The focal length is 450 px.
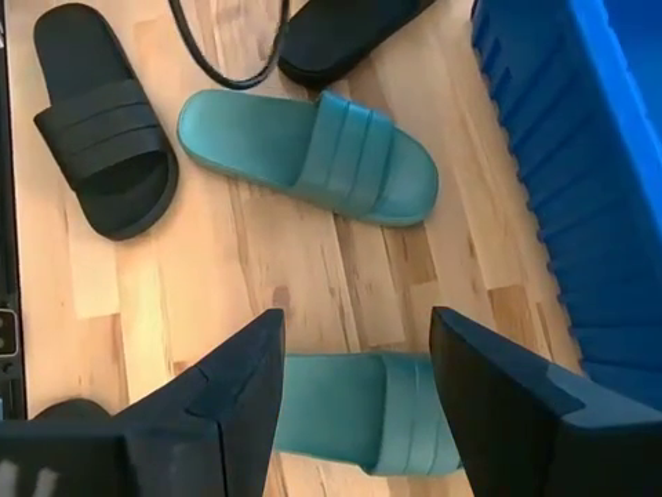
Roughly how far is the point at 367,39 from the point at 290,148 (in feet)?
0.50

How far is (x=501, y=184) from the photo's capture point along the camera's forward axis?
46.9 centimetres

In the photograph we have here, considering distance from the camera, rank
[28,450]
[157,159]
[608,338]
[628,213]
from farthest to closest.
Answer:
[157,159] → [608,338] → [628,213] → [28,450]

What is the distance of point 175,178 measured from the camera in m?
0.45

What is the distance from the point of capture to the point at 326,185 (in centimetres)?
40.6

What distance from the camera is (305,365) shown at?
0.40 m

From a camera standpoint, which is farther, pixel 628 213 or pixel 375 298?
pixel 375 298

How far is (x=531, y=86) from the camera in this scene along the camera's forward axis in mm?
396

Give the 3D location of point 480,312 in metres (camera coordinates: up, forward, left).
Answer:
(-0.063, 0.440, -0.146)

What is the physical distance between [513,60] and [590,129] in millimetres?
134

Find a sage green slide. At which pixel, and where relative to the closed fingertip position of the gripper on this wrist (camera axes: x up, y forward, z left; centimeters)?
[352, 406], offset (-11.9, 28.1, -1.1)

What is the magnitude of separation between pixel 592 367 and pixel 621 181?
0.644 ft

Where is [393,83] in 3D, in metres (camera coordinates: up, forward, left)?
(0.182, 0.494, -0.069)

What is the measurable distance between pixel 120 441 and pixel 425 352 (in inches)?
15.08

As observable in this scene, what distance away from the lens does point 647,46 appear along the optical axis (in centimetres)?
51.0

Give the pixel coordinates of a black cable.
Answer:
(196, 54)

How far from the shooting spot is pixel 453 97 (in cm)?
49.1

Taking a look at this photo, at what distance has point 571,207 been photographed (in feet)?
1.24

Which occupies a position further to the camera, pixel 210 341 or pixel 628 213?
pixel 210 341
